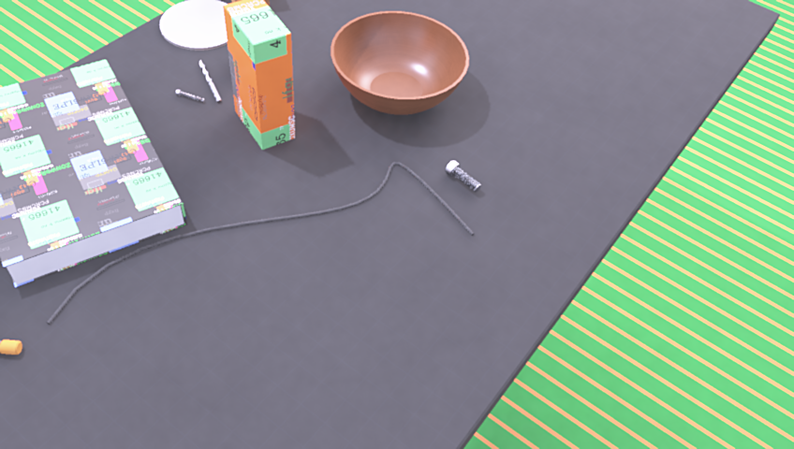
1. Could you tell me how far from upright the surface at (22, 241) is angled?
approx. 90°
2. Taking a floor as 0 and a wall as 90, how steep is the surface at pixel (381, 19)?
approx. 75°
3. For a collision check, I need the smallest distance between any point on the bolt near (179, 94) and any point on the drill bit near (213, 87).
approx. 1.1 centimetres
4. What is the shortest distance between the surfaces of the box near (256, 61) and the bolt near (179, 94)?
approx. 3.7 centimetres
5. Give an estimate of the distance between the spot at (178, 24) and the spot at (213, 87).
approx. 12.3 centimetres
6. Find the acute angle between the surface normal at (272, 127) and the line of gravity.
approx. 90°
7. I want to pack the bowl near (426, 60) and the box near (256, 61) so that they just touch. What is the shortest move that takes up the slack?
approx. 6.1 centimetres
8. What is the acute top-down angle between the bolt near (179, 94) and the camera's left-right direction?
approx. 20°
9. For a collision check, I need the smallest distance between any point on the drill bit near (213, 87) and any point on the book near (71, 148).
approx. 8.8 centimetres
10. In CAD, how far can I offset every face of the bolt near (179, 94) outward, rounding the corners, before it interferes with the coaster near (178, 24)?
approx. 7.5 centimetres
